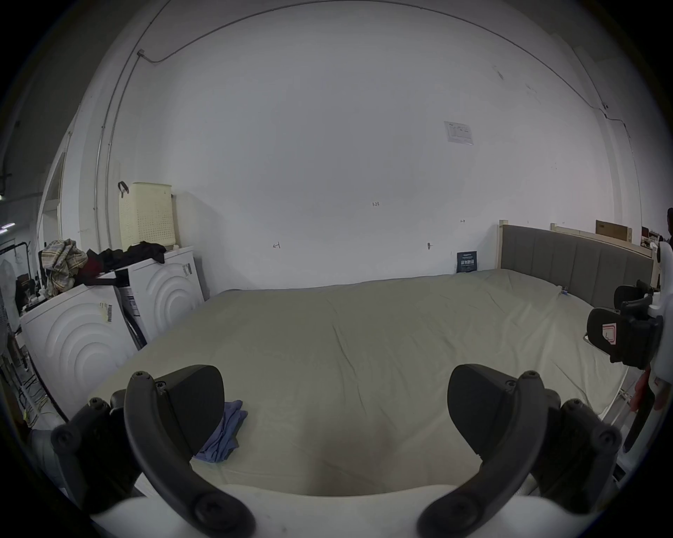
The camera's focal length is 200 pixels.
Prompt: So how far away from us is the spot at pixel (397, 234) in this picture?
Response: The camera is 119.4 cm from the spot at pixel (397, 234).

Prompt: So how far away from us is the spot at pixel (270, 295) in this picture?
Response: The camera is 108.8 cm from the spot at pixel (270, 295).

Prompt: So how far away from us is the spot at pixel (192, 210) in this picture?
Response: The camera is 118.4 cm from the spot at pixel (192, 210).

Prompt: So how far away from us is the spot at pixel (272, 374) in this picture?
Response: The camera is 47.9 cm from the spot at pixel (272, 374).

